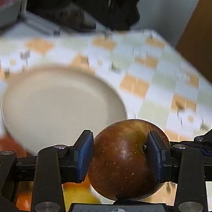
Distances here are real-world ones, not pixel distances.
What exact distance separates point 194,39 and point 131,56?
0.454 metres

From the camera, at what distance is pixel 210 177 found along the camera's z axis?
0.323 feet

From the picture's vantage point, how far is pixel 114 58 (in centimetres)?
52.7

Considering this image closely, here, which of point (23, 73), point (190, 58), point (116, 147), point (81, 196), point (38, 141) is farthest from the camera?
point (190, 58)

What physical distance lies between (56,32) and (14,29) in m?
0.253

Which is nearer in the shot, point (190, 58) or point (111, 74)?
point (111, 74)

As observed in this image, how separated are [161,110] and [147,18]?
3.900ft

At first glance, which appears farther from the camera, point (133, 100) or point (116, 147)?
point (133, 100)

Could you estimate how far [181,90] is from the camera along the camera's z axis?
50.5cm

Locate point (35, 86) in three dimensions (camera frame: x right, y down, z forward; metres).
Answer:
(-0.116, -0.030, 0.391)

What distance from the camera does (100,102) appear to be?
41.4 cm

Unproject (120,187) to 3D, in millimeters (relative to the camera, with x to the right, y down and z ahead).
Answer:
(8, 52, 149)

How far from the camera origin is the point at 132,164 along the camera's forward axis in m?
0.147

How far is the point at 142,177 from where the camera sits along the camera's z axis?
0.480 feet

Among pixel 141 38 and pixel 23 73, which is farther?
pixel 141 38

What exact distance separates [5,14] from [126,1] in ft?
2.190

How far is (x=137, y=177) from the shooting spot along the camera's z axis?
0.146m

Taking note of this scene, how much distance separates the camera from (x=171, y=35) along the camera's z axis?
1.495 meters

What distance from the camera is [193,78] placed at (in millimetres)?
556

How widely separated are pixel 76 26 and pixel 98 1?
286 mm

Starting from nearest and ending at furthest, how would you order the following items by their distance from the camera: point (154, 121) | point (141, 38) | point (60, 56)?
point (154, 121) → point (60, 56) → point (141, 38)

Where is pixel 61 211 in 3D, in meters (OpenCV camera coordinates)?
(-0.013, 0.031, 0.065)
